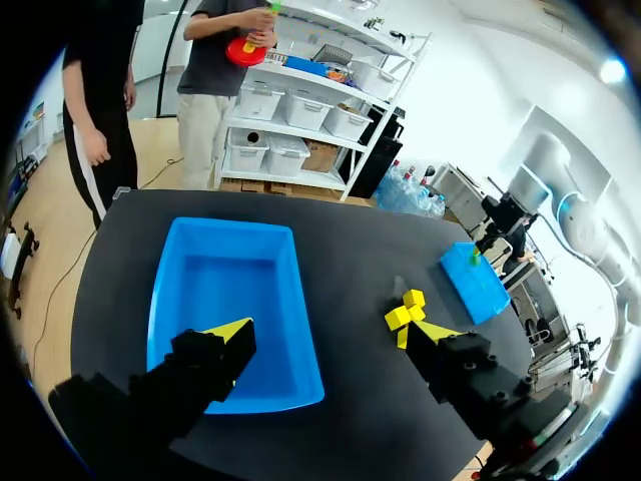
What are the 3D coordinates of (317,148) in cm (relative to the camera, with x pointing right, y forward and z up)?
(-9.9, 156.7, 77.1)

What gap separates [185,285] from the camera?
0.241 m

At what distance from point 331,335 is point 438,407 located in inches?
9.59

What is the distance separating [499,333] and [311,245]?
0.615 m

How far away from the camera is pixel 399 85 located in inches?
44.52

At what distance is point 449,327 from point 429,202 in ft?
5.268

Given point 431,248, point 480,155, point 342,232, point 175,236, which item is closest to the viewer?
point 175,236

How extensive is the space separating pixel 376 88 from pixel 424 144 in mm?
1374

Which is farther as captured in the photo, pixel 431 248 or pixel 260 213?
pixel 431 248

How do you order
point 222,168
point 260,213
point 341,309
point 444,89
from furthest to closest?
1. point 444,89
2. point 222,168
3. point 260,213
4. point 341,309

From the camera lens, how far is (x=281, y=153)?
4.501ft

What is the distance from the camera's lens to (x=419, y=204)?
1.727 meters

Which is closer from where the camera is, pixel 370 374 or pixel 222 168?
pixel 370 374

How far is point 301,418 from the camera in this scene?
19.1cm

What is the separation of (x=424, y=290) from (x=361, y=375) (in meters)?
0.257

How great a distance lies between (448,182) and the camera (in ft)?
9.079

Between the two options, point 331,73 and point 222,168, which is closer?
point 331,73

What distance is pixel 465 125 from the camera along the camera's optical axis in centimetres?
206.1

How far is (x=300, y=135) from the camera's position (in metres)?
1.279

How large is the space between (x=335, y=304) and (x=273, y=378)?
0.152 m

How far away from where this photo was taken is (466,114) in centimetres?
193.7

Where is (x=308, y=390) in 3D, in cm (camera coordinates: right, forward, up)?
(-2.2, 18.2, -15.2)

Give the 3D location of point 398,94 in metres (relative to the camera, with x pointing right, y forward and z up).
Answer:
(0.485, 1.174, 1.078)
